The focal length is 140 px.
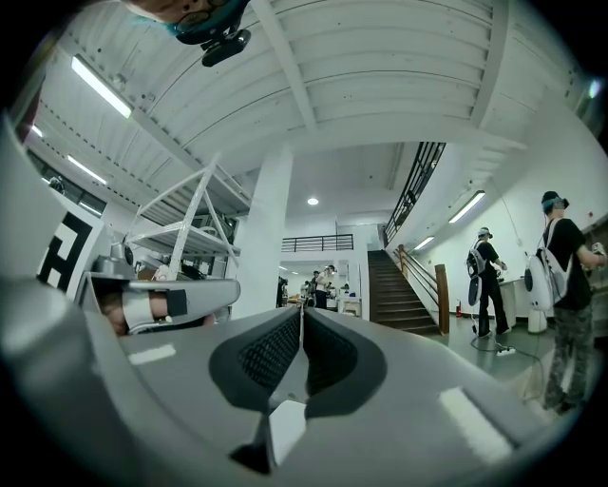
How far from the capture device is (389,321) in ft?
7.608

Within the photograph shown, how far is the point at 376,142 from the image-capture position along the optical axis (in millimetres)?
1262

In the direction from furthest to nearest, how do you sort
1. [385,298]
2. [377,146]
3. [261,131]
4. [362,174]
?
[362,174], [377,146], [385,298], [261,131]

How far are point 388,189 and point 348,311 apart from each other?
5605 millimetres

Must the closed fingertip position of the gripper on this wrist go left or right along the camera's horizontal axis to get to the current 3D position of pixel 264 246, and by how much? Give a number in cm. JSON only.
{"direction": "left", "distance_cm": 28.5}

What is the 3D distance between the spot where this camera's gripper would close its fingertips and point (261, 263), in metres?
0.946

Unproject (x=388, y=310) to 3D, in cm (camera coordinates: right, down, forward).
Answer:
(172.4, 147.2, 254.2)

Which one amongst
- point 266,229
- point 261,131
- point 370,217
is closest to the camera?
point 266,229

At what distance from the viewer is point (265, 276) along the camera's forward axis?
1.001 m

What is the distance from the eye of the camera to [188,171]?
188.4 cm

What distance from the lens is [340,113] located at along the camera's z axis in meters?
1.232

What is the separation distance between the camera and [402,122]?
110.0 cm

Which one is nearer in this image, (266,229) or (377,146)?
(266,229)

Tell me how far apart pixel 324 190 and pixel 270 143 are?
16.092 ft

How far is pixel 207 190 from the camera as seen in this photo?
1.047m

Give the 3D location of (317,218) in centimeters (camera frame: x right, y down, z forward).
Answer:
(69.6, -107.1, 733.8)

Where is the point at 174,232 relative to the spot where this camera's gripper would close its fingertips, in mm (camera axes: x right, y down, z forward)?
(-805, -93, 613)

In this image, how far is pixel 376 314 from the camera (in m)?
2.214

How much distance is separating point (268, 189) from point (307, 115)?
876 mm

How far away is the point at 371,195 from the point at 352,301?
5.053 meters

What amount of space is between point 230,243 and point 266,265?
0.401 m

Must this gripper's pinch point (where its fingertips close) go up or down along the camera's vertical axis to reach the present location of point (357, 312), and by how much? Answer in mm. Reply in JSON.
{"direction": "down", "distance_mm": 1369}

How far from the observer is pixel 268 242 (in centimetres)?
106.9

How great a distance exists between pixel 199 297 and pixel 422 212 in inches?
147.74

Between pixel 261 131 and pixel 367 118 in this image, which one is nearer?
pixel 367 118

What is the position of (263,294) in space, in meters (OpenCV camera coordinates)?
(-0.287, 0.391, 0.958)

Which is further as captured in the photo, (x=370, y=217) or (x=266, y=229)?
(x=370, y=217)
